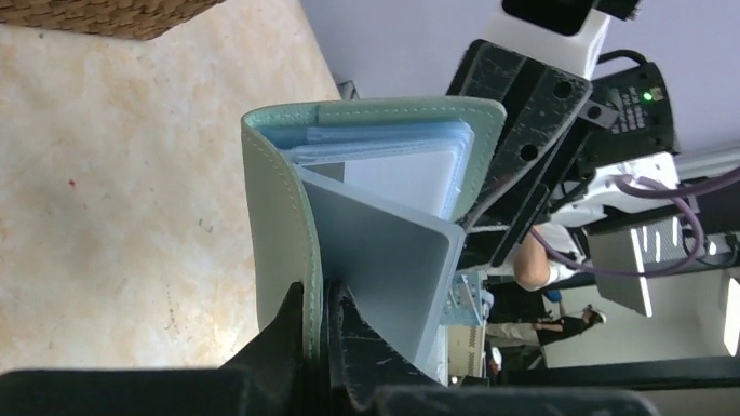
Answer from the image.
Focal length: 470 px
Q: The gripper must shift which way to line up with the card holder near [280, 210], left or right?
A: That's left.
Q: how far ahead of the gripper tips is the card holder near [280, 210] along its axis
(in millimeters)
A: The card holder near [280, 210]: 6mm.
